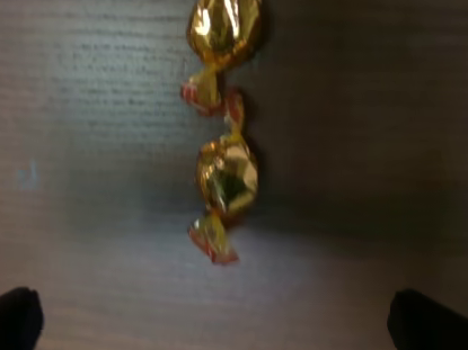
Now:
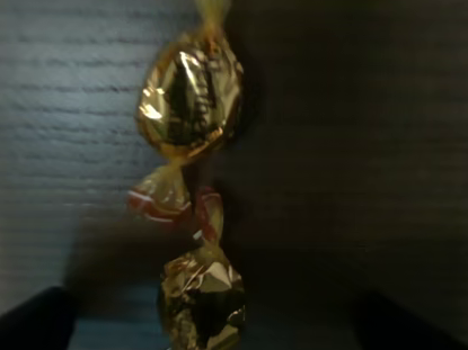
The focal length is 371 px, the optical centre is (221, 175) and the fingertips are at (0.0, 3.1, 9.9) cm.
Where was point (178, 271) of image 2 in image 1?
[210, 150]
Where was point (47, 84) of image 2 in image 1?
[121, 15]
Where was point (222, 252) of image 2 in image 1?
[242, 138]
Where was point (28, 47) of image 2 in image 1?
out of view
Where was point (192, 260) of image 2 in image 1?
[220, 140]
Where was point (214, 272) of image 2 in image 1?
[236, 149]
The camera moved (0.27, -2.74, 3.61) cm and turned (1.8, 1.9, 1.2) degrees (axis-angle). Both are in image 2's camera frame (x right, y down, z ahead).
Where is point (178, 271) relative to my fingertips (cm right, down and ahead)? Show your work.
Same point in image 1: (210, 150)
Lens distortion: small
Corrected for the turn = (210, 150) rotated by (-1.8, -1.9, -1.2) degrees = (197, 162)
Disparity in y = 162 - 271 = -109 px
Pixels from centre = 162 - 175 = -13 px
Depth = (focal length * move down - pixels from centre * move ahead) / disparity = (371 * (-2.74) - (-13) * 3.61) / (-109) = (-1016.54 - (-46.93)) / (-109) = -969.61 / (-109) = 8.9 cm
Right of the camera = (x - centre x) * depth / focal length = (178 - 221) * 8.9 / 371 = -1.0 cm
Down from the camera = (y - centre y) * depth / focal length = (271 - 175) * 8.9 / 371 = 2.3 cm
From the fingertips = (right, down, depth) - fingertips = (-1.0, 2.3, 8.9) - (0.0, 3.1, 9.9) = (-1.0, -0.8, -1.0) cm
If I closed now, would that point be between the fingertips? maybe
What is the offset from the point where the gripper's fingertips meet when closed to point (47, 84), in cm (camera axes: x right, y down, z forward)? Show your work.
Same point in image 1: (121, 15)
Lens distortion: small
Corrected for the turn = (121, 15) rotated by (-1.8, -1.9, -1.2) degrees = (106, 29)
Disparity in x = 106 - 47 = 59 px
Pixels from centre = 106 - 221 = -115 px
Depth = (focal length * move right - pixels from centre * move ahead) / disparity = (371 * 0.27 - (-115) * 3.61) / 59 = (100.17 - (-415.15)) / 59 = 515.32 / 59 = 8.7 cm
Right of the camera = (x - centre x) * depth / focal length = (47 - 221) * 8.7 / 371 = -4.1 cm
Down from the camera = (y - centre y) * depth / focal length = (84 - 175) * 8.7 / 371 = -2.1 cm
From the fingertips = (right, down, depth) - fingertips = (-4.1, -2.1, 8.7) - (0.0, 3.1, 9.9) = (-4.1, -5.2, -1.2) cm
If I closed now, would that point be between the fingertips? no
